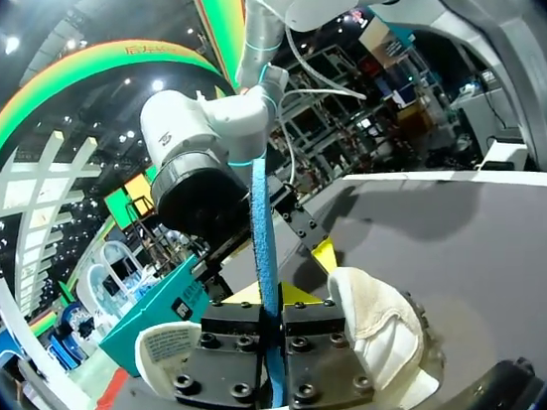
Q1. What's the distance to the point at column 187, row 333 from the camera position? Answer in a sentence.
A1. That's 0.10 m.

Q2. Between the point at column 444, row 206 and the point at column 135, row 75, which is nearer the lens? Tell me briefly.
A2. Going with the point at column 444, row 206.

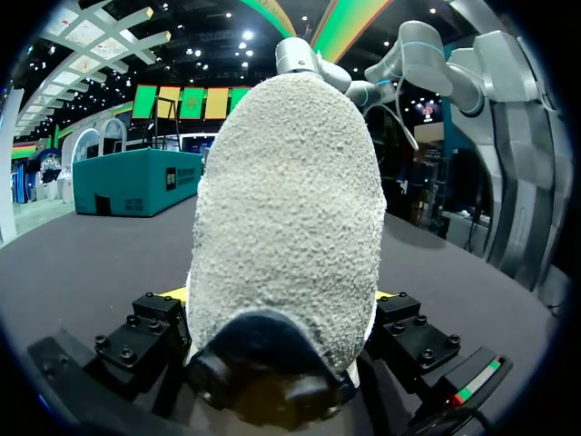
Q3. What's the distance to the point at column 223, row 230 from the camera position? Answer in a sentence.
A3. That's 0.05 m.

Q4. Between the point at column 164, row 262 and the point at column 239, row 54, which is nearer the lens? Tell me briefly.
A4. Going with the point at column 164, row 262.

